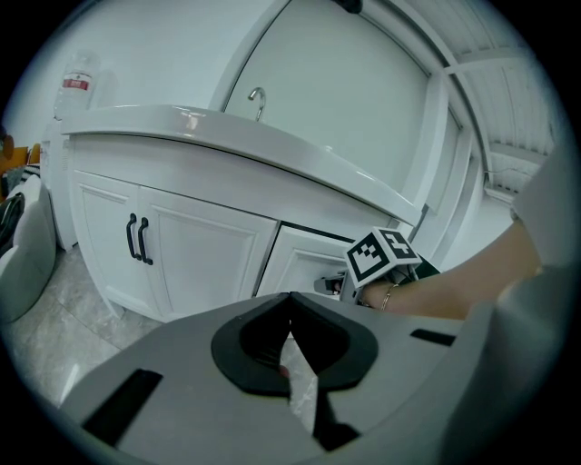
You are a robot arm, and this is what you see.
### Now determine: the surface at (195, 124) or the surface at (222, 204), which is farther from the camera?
Looks like the surface at (222, 204).

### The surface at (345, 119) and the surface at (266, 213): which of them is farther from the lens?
That's the surface at (345, 119).

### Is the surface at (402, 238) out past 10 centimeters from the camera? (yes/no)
yes

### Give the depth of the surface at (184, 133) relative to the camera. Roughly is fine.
Estimated at 14 centimeters.

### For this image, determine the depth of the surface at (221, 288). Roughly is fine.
It's 31 centimeters away.

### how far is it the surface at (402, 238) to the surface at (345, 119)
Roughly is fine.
approx 94 centimeters

